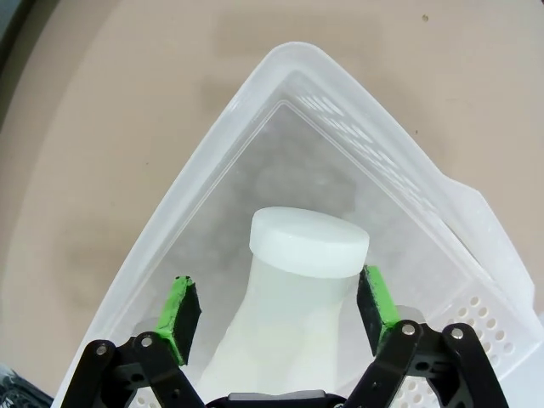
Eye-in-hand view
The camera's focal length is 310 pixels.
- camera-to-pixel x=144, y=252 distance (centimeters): 8.7
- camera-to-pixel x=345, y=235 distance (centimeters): 11.9
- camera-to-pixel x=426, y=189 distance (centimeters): 8.4
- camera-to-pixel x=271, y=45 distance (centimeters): 12.7
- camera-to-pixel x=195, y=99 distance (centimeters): 13.7
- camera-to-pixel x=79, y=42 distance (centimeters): 11.9
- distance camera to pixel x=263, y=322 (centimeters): 12.1
